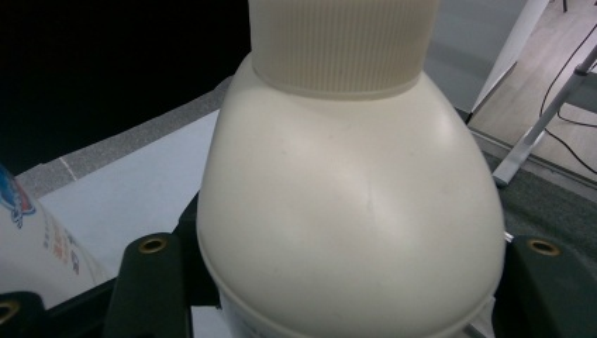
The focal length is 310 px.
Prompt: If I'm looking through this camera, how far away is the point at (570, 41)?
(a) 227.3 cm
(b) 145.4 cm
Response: a

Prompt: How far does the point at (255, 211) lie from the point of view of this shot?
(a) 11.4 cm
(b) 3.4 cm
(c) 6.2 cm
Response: c

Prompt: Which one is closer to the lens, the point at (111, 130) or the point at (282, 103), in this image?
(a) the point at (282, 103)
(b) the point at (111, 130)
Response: a

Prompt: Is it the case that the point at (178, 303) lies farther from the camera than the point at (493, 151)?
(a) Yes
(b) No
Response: b

